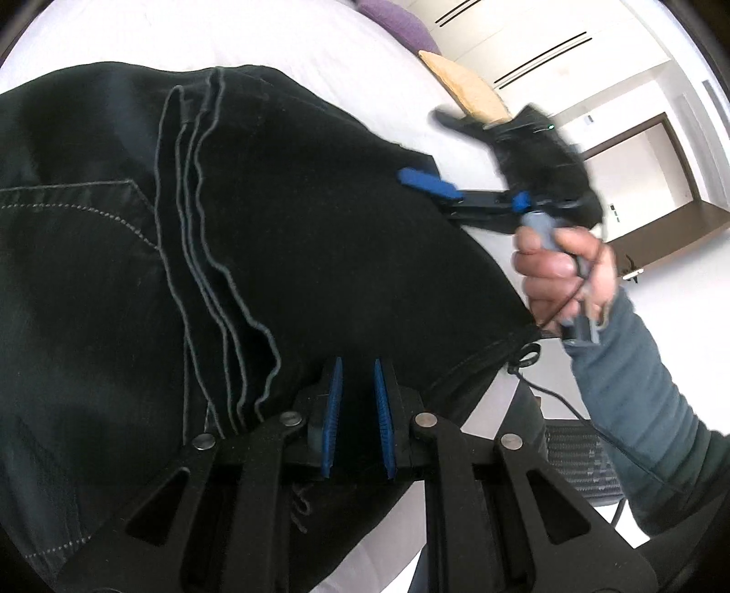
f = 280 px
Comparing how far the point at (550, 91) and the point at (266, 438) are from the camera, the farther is the point at (550, 91).
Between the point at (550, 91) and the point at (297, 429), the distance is 2.558 m.
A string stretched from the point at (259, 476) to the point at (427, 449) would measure 0.047 m.
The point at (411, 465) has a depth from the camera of 0.067 m.
